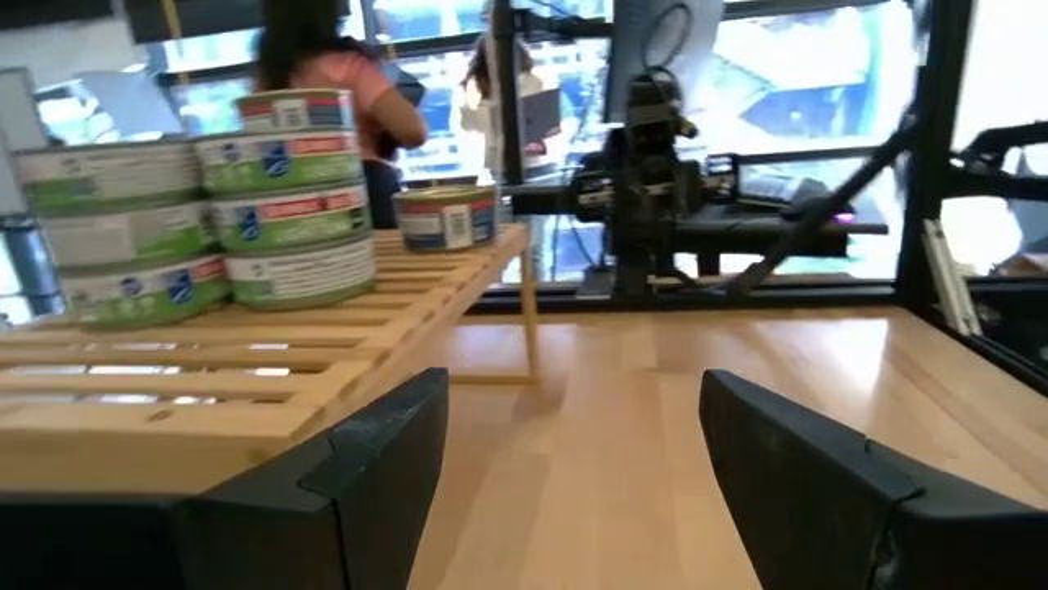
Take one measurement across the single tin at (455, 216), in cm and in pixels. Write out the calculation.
Physical size ≈ 7.6 cm
Edges: (398, 221), (494, 214)
Apparent size = √((494 − 398)² + (221 − 214)²) = 96 px
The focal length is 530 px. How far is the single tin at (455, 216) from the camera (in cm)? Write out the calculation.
Depth = focal length × physical size / apparent size = 530 × 7.6 / 96 = 42.0 cm
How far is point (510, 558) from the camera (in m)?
0.322
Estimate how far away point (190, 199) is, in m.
0.291
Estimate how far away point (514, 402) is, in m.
0.506
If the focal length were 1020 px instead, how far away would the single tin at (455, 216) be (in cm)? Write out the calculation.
Depth = focal length × physical size / apparent size = 1020 × 7.6 / 96 = 80.8 cm
